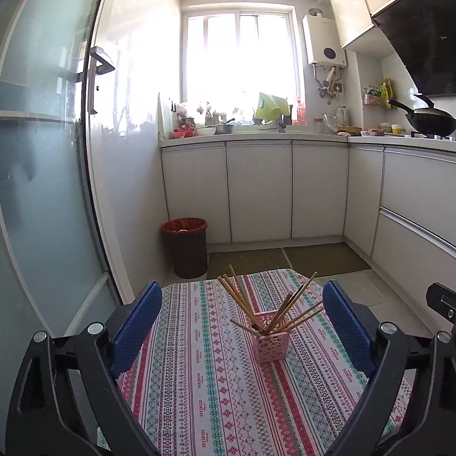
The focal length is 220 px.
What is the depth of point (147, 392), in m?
0.334
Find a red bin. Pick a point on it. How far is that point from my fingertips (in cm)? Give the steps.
Where the fingertips would meet: pixel (243, 282), depth ≈ 13.1 cm
Red bin: pixel (184, 234), depth ≈ 112.4 cm
Forward = object depth - fingertip depth = 112.4 - 13.1 = 99.3 cm
Right of the fingertips ≈ -30.7 cm
Down from the fingertips ≈ 1.8 cm
Distance = sqrt(forward^2 + right^2 + down^2) = sqrt(99.3^2 + (-30.7)^2 + 1.8^2) = 104.0 cm
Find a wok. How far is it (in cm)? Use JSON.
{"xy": [419, 117], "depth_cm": 74.1}
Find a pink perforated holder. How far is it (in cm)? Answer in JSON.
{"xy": [272, 346], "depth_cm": 41.2}
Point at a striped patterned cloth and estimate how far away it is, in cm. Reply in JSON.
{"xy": [200, 395], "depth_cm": 34.4}
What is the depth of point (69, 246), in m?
0.330
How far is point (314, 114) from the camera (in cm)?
170.1
